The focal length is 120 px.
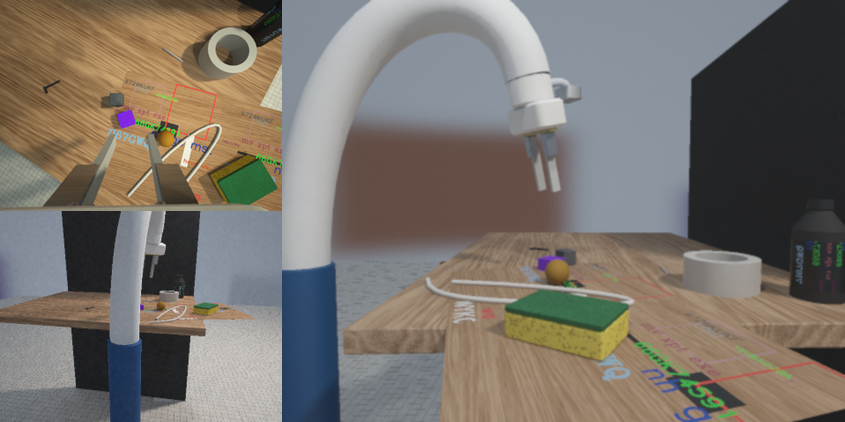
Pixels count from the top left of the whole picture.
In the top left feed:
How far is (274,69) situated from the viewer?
0.305 m

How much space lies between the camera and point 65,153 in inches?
11.77

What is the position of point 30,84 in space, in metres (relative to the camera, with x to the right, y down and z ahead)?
(-0.306, -0.058, 0.318)

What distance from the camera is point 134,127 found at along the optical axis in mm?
300

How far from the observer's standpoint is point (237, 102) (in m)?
0.299

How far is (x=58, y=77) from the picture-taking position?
0.318 m

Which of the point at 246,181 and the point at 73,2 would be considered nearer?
the point at 246,181

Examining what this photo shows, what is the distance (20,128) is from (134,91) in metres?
0.320

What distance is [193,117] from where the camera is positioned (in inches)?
11.76

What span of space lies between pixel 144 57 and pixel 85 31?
0.184 meters

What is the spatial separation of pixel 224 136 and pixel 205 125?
0.053m

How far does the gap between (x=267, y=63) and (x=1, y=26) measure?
29.78 inches

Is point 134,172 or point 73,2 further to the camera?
point 73,2

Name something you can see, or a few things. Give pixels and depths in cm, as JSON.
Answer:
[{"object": "ball", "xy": [165, 138], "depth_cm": 25.8}, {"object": "hex key", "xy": [50, 85], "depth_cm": 31.2}, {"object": "block", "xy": [126, 119], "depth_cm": 28.1}, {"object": "sponge", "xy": [244, 181], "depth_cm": 25.2}]

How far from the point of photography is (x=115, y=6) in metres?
0.333

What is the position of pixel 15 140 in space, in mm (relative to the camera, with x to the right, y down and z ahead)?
(-333, 92, 306)

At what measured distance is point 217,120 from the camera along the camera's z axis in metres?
0.297

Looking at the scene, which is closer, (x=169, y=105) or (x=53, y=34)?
(x=169, y=105)
